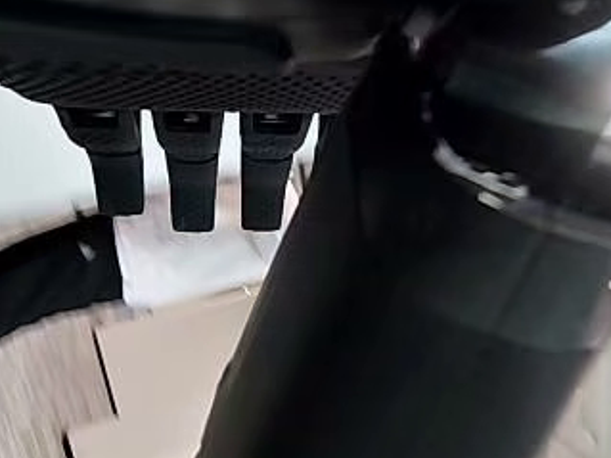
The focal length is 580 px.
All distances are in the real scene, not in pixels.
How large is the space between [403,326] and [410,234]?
0.011 meters

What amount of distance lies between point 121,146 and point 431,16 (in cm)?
10.9

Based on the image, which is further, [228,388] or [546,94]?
[228,388]

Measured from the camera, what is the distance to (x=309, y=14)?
0.069 m

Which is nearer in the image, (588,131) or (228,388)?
(588,131)

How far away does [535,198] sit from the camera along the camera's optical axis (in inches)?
2.60

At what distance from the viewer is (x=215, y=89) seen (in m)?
0.107

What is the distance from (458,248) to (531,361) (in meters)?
0.017

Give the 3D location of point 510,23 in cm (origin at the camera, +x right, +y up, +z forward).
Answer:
(2.4, 2.4, 7.0)

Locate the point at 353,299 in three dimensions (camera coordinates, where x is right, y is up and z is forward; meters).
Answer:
(0.006, -0.009, 0.071)

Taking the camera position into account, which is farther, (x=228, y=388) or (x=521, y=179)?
(x=228, y=388)

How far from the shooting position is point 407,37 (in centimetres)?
7.3

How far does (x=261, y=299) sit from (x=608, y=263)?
0.142 feet

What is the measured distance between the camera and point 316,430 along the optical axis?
0.256 ft

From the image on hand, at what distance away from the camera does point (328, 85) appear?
11.3 cm

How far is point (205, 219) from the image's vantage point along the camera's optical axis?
22.9 cm

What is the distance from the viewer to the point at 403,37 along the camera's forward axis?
73 mm

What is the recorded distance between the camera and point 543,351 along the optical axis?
0.072 meters

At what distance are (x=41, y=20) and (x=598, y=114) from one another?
65mm

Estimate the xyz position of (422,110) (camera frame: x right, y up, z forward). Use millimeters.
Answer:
(13, 14, 70)
